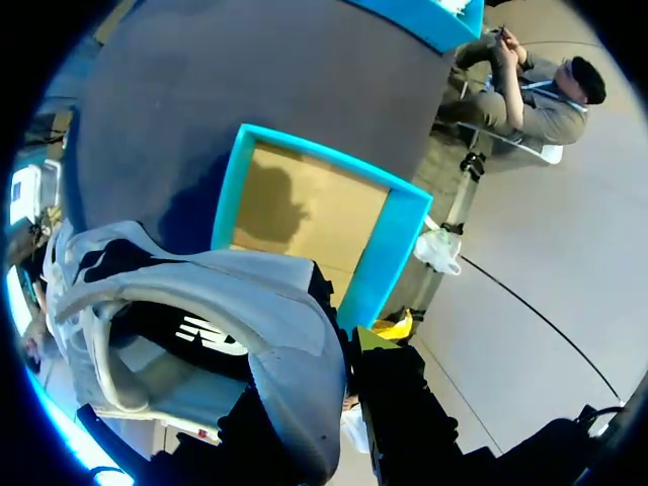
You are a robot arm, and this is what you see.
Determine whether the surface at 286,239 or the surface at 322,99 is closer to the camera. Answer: The surface at 322,99
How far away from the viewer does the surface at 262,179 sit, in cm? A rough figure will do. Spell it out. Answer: Thirty-six centimetres
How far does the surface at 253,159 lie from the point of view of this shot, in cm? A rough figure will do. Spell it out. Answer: Thirty-four centimetres
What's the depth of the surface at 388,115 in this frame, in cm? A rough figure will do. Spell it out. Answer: Thirty-seven centimetres
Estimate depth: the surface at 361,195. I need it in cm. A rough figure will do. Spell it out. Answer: Forty-three centimetres
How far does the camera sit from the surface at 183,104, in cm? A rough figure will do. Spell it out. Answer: Twenty-six centimetres
